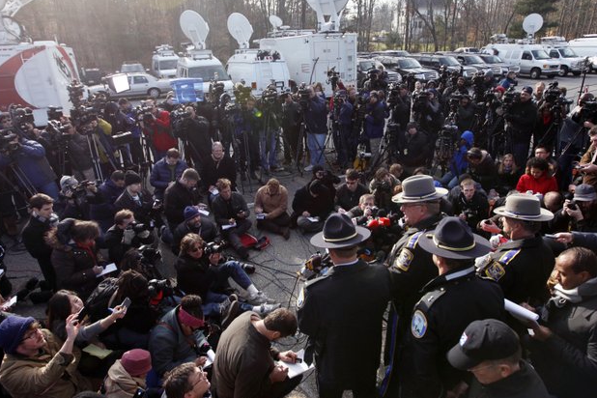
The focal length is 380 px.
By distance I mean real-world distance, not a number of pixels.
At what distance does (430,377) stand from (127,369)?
2250mm

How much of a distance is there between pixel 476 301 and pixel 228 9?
37.7 m

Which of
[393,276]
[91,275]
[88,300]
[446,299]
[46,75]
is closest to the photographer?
[446,299]

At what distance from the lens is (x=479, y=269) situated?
123 inches

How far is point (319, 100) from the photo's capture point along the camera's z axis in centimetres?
884

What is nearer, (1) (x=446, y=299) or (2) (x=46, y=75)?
(1) (x=446, y=299)

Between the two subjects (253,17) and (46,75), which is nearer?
(46,75)

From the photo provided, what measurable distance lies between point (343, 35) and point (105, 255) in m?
12.1

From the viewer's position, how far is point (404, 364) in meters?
2.69

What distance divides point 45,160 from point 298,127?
5222 mm

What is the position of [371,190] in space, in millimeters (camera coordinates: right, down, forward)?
(1124, -129, 5821)

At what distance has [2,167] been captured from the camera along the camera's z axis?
6407 mm

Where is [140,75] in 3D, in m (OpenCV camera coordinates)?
(-8.55, -6.70, 20.88)

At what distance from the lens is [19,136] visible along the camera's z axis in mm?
6954

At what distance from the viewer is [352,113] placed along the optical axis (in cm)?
901

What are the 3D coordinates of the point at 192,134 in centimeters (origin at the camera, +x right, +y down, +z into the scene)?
(-222, -136, 810)

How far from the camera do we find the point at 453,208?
17.0 feet

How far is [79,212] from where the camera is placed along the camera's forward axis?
581 cm

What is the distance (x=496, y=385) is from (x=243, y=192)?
23.5 feet

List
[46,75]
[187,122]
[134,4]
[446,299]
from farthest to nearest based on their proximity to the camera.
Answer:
[134,4], [46,75], [187,122], [446,299]

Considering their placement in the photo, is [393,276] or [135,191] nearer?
[393,276]

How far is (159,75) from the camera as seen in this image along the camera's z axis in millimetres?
21790

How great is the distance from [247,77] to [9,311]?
12.2m
